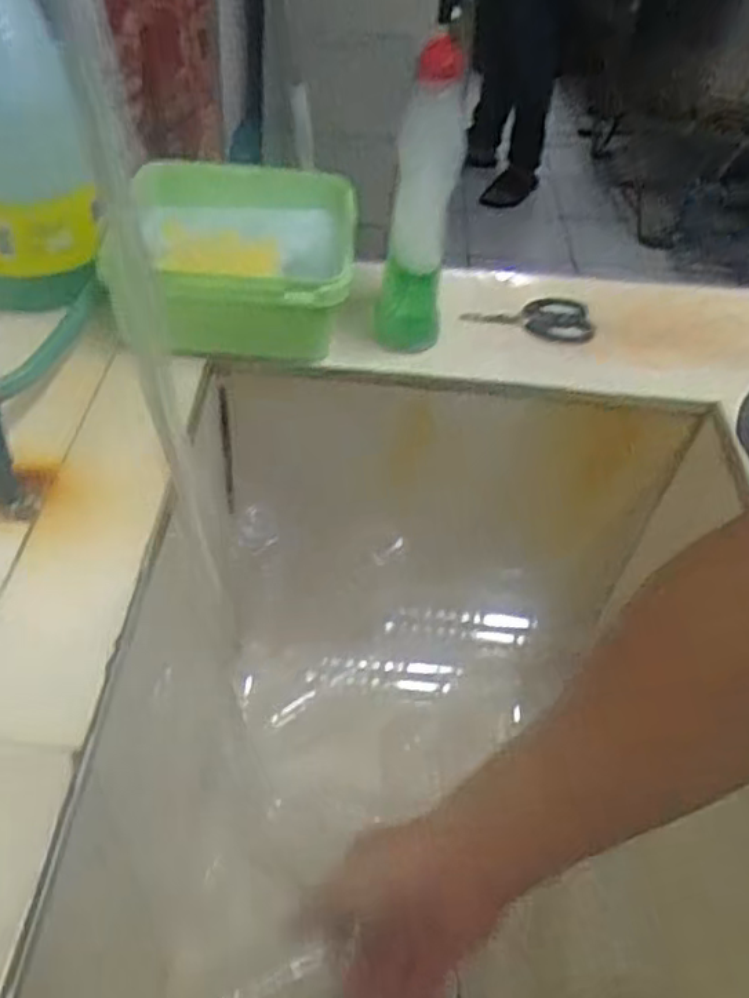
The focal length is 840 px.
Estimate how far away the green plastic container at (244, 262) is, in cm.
70.6
